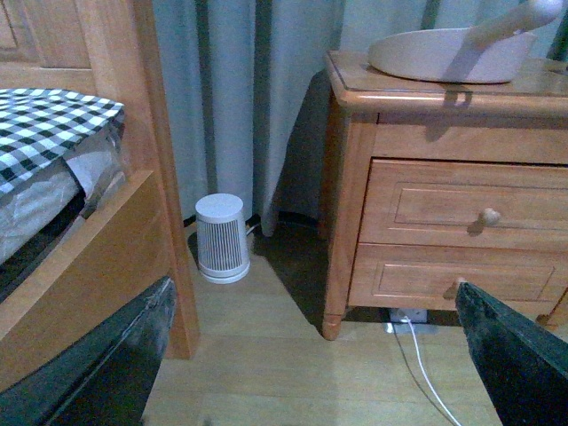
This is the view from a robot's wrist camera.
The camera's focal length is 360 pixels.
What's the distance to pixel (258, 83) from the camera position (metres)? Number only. 0.814
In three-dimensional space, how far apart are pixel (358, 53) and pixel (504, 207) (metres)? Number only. 0.446
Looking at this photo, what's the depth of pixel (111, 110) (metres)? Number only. 0.382
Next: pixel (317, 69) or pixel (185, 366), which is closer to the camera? pixel (185, 366)
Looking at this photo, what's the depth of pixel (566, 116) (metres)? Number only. 0.447
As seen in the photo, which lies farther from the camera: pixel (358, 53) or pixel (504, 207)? pixel (358, 53)
